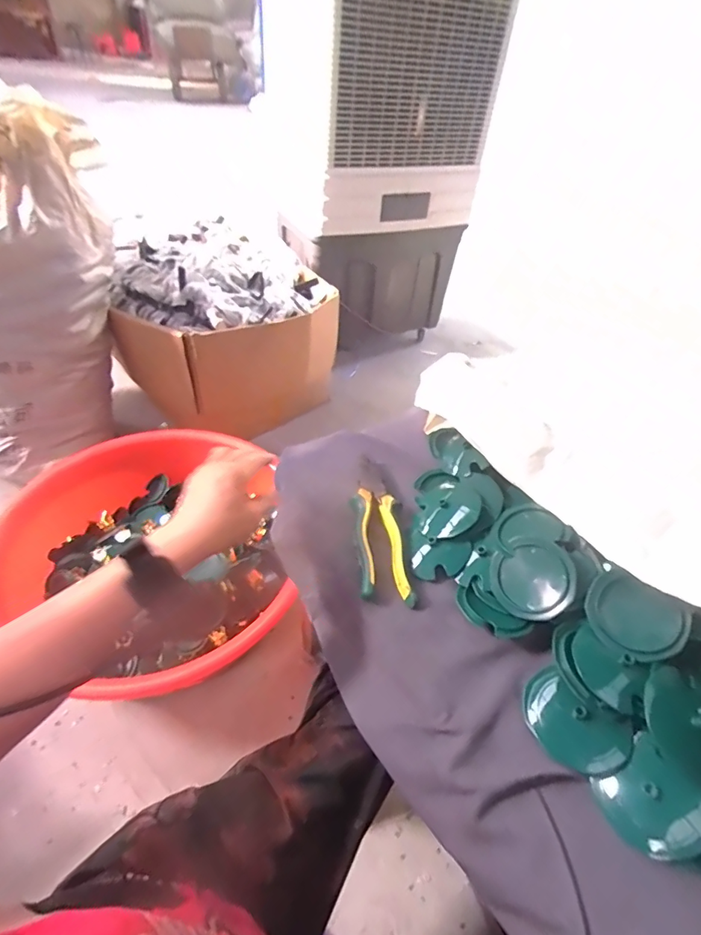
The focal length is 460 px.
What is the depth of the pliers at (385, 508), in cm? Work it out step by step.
Edges: (369, 459), (400, 597)
True size across the line of sight ~ 16.2 cm
Size in pixels = sqrt((400 - 369)**2 + (597 - 459)**2) = 141 px
Distance = focal length * true size / size in pixels = 460 * 16.2 / 141 = 52.9 cm
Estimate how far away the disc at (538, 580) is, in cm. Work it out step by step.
Edges: (489, 580), (577, 580)
True size across the line of sight ~ 8.5 cm
Size in pixels = 577 - 489 = 88 px
Distance = focal length * true size / size in pixels = 460 * 8.5 / 88 = 44.4 cm
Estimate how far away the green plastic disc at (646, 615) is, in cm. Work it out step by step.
Edges: (586, 593), (686, 646)
True size across the line of sight ~ 9.8 cm
Size in pixels = sqrt((686 - 586)**2 + (646 - 593)**2) = 113 px
Distance = focal length * true size / size in pixels = 460 * 9.8 / 113 = 39.9 cm
